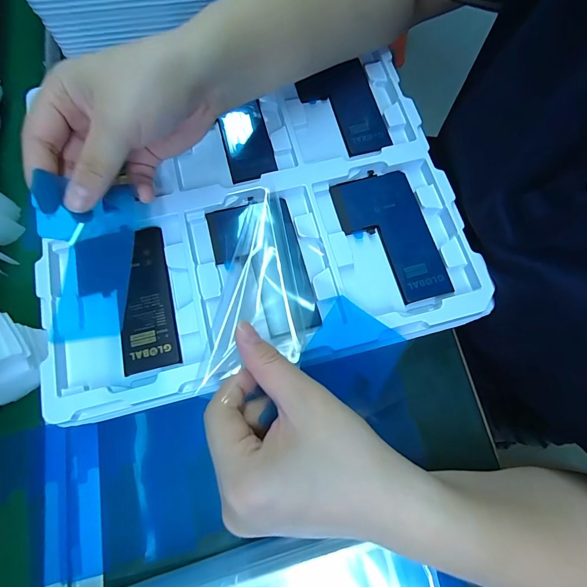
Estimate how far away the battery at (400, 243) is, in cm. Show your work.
Edge pixels: (362, 178), (418, 301)
Real span ≈ 10.7 cm
Span in the image = sqrt((418 - 362)^2 + (301 - 178)^2) = 135 px
Focal length ≈ 340 px
Depth = focal length * real span / span in the image = 340 * 10.7 / 135 = 26.9 cm
